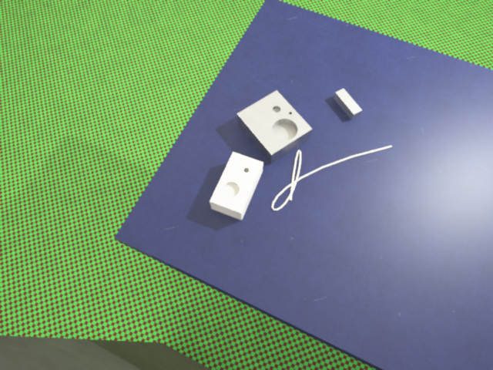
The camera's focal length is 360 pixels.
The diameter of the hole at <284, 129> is 4.9 cm.
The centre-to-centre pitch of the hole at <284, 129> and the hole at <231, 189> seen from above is 16.0 cm.
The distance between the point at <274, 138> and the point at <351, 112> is 17.6 cm.
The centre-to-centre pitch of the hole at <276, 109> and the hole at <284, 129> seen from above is 4.8 cm.
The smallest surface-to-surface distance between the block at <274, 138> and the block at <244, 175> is 2.2 cm.
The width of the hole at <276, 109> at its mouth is 1.6 cm.
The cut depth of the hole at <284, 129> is 1.6 cm.
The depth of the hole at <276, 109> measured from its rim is 0.8 cm.
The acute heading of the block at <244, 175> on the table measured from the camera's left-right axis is 68 deg.
